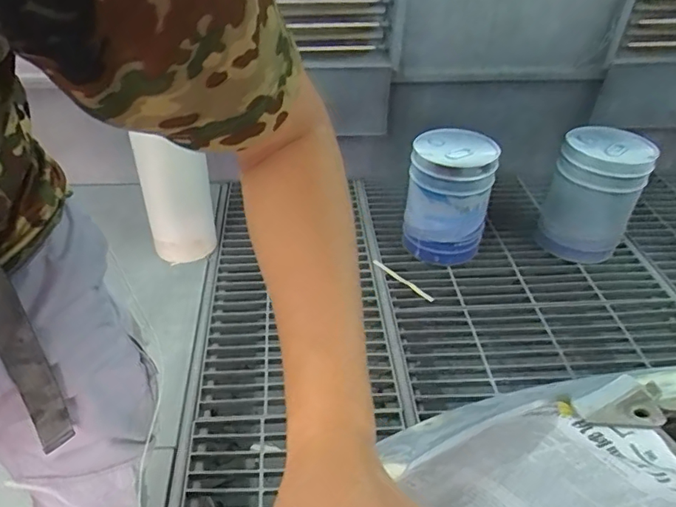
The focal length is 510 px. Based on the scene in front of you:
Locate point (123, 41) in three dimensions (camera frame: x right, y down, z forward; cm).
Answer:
(-10.6, -10.4, 24.3)

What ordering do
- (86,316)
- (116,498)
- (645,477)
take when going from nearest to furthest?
(645,477) → (86,316) → (116,498)

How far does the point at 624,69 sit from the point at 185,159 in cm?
157.2

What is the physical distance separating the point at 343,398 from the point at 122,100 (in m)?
0.227

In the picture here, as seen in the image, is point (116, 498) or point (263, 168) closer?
point (263, 168)

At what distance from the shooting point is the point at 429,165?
1.504 meters

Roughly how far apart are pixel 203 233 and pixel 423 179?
0.720m

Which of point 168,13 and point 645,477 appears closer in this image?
point 168,13

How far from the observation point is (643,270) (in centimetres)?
171.5

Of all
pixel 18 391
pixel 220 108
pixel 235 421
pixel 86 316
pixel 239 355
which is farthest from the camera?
pixel 239 355

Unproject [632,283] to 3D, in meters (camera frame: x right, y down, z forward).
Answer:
(0.962, 0.098, 1.725)

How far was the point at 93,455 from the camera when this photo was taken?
23.66 inches

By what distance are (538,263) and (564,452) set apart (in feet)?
4.695

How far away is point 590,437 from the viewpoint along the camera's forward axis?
18.02 inches

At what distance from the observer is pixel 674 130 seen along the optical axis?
2.140 meters

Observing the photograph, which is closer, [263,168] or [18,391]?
[263,168]

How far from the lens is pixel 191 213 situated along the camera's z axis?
1.593 m

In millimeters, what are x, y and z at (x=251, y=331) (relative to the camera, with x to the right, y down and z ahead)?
(-257, 231, 1484)

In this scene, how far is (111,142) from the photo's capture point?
155.5 cm

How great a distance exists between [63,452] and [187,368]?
0.809m

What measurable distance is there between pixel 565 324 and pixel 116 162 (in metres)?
1.488

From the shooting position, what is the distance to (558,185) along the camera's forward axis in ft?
5.747

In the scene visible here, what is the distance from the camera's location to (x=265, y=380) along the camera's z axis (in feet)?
4.432
